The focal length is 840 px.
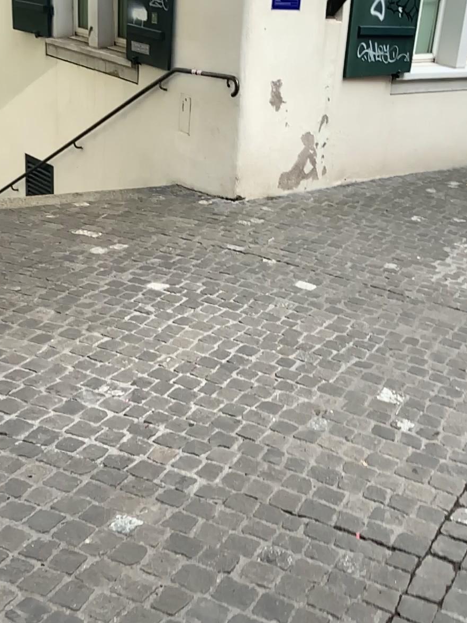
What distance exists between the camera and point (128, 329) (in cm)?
385

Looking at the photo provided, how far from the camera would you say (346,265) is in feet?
16.0

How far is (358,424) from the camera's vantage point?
3.23m

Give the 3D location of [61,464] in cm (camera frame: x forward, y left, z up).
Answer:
(279, 56, -50)

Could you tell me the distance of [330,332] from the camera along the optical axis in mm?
4000

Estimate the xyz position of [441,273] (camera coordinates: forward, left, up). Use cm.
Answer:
(491, -123, 22)

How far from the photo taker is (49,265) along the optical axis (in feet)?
15.1

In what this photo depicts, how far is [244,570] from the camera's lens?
92.2 inches

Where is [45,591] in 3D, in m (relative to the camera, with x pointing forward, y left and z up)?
(2.19, 0.48, -0.72)

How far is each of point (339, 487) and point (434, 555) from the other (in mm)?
421

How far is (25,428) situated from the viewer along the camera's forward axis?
2986 millimetres

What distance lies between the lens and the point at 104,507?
8.44ft

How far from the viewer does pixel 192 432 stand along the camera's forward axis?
306 centimetres
